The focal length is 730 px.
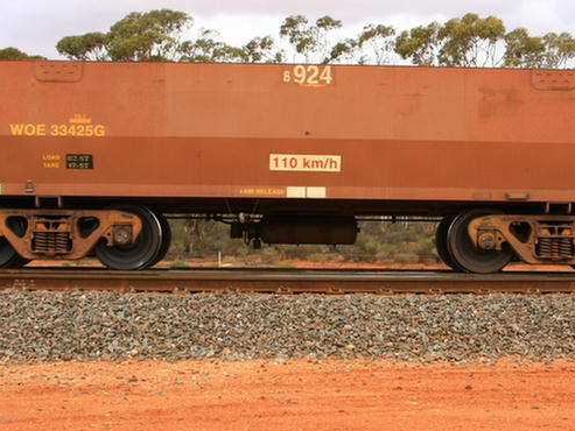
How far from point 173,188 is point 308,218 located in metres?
2.05

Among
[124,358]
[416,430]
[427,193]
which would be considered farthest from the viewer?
[427,193]

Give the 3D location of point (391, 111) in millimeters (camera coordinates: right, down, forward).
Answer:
(1466, -1468, 10195)

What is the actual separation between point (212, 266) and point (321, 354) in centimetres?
962

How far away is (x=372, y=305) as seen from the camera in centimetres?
770

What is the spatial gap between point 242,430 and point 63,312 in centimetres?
353

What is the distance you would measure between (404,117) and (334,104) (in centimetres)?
100

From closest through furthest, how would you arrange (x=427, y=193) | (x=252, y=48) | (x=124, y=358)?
(x=124, y=358) < (x=427, y=193) < (x=252, y=48)

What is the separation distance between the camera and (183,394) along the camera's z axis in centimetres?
557

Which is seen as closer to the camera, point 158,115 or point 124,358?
point 124,358

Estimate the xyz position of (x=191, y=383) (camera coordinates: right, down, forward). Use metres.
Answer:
(-0.73, 1.31, 5.84)

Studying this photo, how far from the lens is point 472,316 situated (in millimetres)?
7240

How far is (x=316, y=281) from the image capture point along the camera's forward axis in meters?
9.51

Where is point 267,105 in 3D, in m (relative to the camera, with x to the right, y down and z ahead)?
(-0.26, -1.55, 10.36)

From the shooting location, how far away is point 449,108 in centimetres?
1013

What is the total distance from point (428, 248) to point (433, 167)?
10.5m

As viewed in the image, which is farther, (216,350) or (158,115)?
(158,115)

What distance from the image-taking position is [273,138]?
10.3 metres

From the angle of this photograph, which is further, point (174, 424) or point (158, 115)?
point (158, 115)

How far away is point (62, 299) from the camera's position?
8.18 meters

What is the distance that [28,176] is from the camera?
10678 mm

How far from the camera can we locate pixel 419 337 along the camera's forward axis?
269 inches

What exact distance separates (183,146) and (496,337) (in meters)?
5.44
